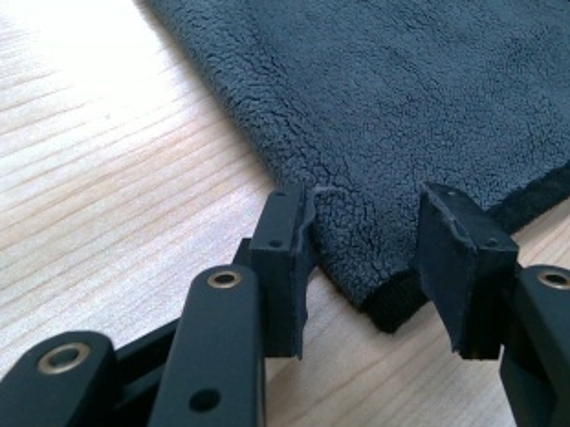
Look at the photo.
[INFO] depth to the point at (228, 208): 119 millimeters
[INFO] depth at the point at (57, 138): 127 millimeters
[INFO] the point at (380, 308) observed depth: 101 millimeters
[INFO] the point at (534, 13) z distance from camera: 173 millimeters
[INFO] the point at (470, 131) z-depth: 130 millimeters
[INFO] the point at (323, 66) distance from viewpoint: 137 millimeters
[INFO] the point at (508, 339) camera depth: 66 millimeters
